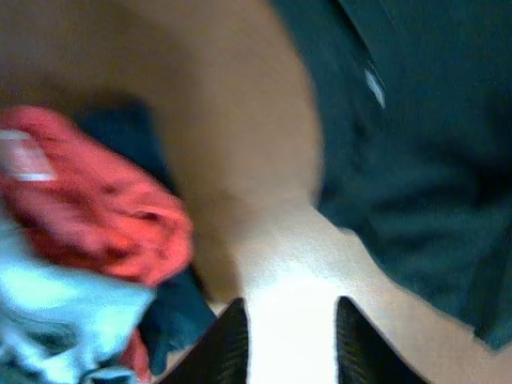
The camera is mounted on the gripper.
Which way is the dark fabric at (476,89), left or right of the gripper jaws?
right
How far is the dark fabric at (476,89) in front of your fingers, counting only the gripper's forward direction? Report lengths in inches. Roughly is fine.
approx. 5 inches
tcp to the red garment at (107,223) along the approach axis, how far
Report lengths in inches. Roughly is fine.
approx. 6 inches
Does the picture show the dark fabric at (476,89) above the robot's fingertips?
yes
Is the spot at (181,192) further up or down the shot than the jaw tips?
up
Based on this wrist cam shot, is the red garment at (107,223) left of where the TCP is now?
yes
